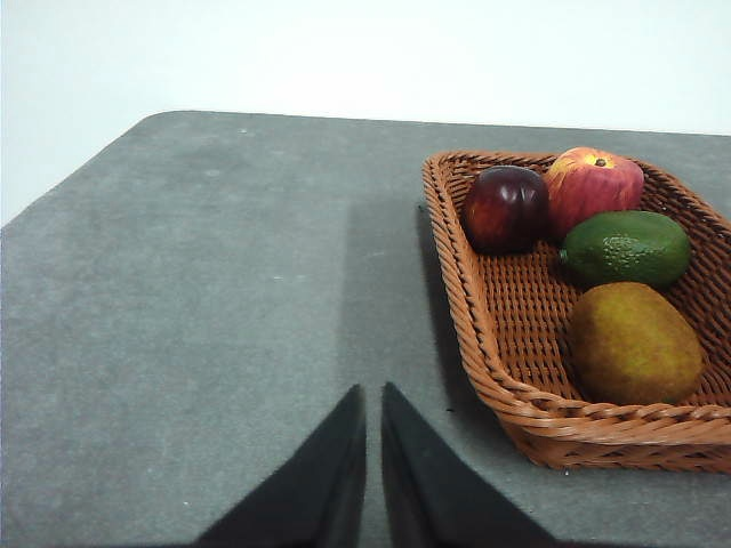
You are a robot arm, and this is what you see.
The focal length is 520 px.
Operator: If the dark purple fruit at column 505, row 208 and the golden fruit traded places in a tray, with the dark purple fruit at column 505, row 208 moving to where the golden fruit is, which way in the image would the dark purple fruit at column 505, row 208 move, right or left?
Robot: right
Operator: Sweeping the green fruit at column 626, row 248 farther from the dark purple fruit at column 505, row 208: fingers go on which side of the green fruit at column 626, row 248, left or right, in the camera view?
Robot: left
